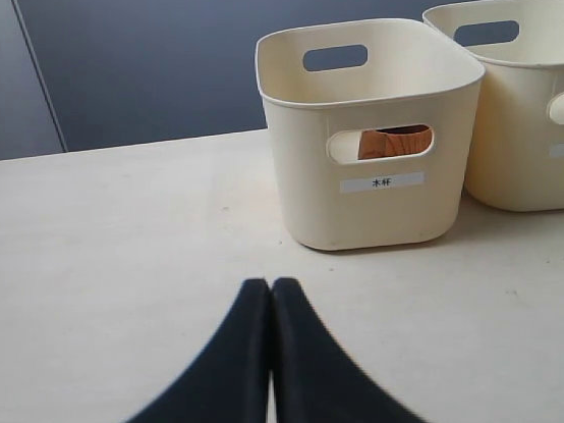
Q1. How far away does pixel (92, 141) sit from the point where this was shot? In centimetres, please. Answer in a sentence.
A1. Pixel (92, 141) has a depth from the camera of 109.6 cm.

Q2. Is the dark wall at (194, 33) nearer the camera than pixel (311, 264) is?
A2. no

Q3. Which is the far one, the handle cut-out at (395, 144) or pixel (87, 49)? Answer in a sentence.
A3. Out of the handle cut-out at (395, 144) and pixel (87, 49), the one further from the camera is pixel (87, 49).

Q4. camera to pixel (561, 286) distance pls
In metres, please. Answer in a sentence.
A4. The range from the camera to pixel (561, 286) is 0.409 m.

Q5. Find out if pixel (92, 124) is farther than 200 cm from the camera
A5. no

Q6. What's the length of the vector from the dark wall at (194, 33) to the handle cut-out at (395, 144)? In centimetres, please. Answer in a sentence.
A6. The estimated distance from the handle cut-out at (395, 144) to the dark wall at (194, 33) is 63.8 cm.

